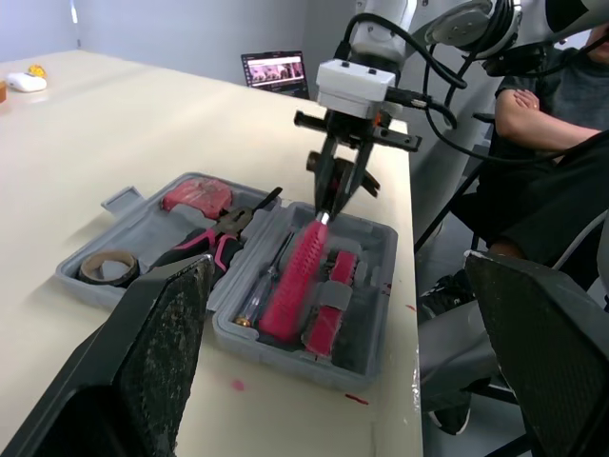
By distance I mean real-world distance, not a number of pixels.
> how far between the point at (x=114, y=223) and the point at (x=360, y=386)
about 23.2 cm
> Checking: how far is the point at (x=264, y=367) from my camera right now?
about 23.7 cm
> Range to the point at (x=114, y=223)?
about 30.8 cm
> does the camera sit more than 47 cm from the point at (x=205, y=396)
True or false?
false
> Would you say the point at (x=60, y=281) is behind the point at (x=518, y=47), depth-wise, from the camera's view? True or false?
false
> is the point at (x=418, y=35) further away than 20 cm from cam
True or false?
true
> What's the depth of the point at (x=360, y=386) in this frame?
about 23.1 cm
